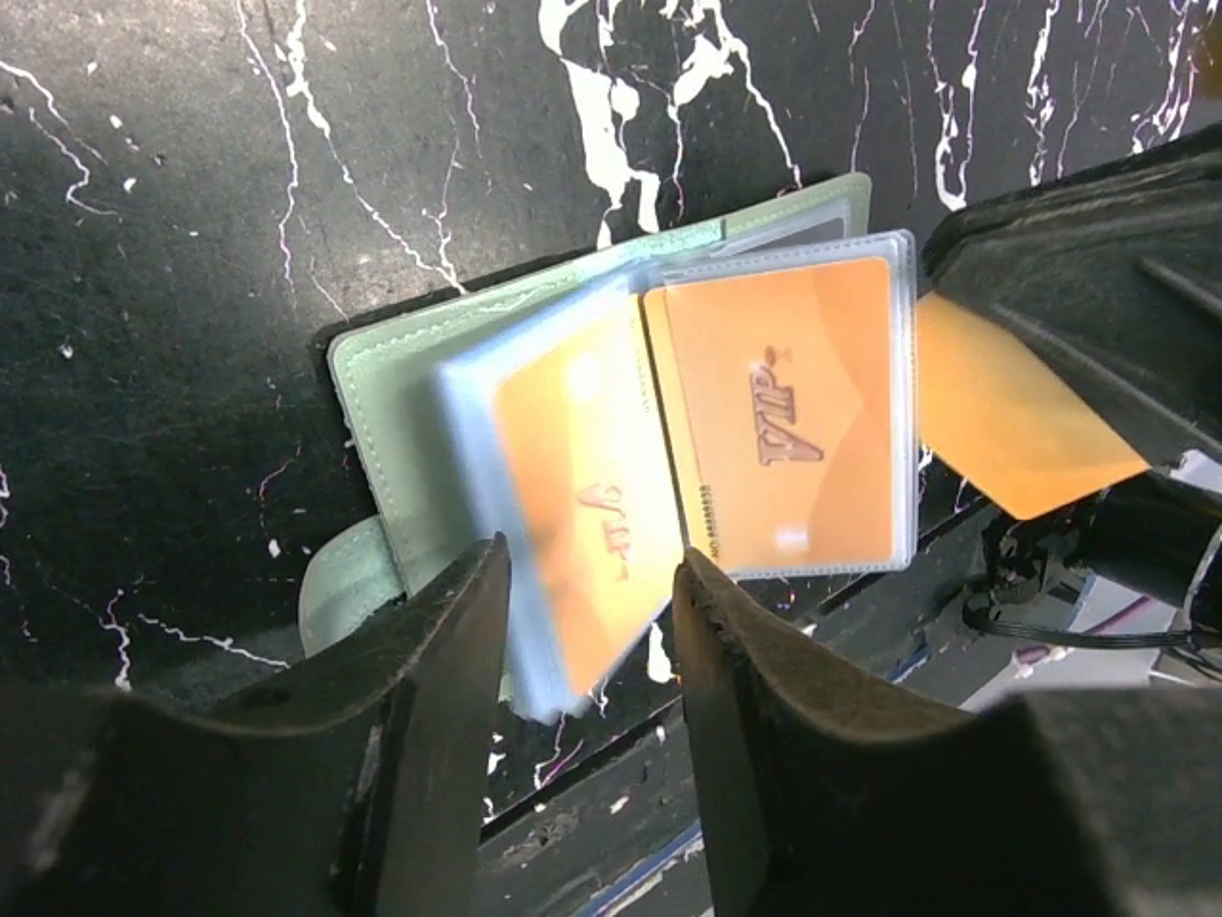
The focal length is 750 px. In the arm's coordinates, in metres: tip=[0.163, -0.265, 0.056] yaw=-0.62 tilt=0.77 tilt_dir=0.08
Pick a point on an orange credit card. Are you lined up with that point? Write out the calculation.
Orange credit card: pixel (770, 362)
Going straight down, the gripper lands at: (536, 521)
Gap right in the picture ≈ 0.056 m
Gap up in the picture ≈ 0.030 m
Picture right, in the arm's axes = (cos(yaw), sin(yaw)) = (cos(-0.62), sin(-0.62)) = (0.814, -0.581)
Picture up, in the arm's axes = (-sin(yaw), cos(yaw)) = (0.581, 0.814)
Move = gap right × picture right + gap up × picture up = 0.056 × (0.814, -0.581) + 0.030 × (0.581, 0.814) = (0.063, -0.008) m
New position = tip + move = (0.163, -0.265) + (0.063, -0.008) = (0.226, -0.273) m
Distance to move = √(0.063² + (-0.008)²) = 0.064 m
Lined up (within 0.02 m)? 0.064 ≥ 0.02, so no
